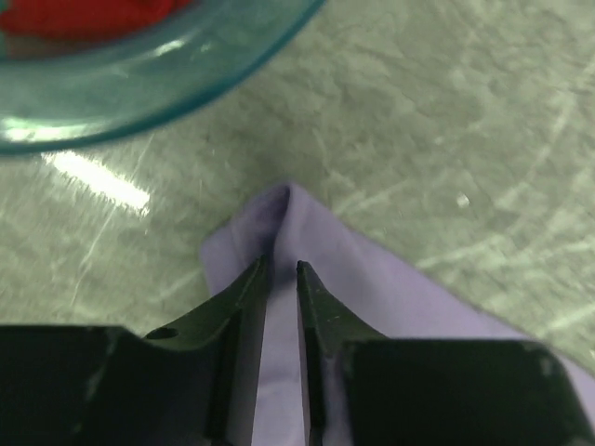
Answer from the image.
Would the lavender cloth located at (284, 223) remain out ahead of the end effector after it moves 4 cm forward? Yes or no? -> no
